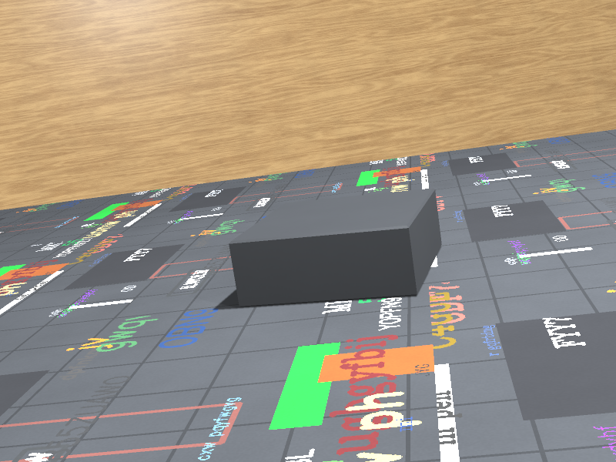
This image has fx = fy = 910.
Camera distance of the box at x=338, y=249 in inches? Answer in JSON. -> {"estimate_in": 12.7}
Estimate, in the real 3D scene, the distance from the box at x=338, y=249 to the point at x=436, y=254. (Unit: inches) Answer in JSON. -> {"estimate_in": 2.6}
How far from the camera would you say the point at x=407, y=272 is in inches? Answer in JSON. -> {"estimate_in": 12.5}
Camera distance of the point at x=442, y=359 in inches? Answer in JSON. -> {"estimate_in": 10.0}
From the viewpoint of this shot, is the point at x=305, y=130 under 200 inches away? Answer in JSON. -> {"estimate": true}
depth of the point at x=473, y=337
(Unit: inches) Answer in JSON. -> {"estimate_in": 10.6}
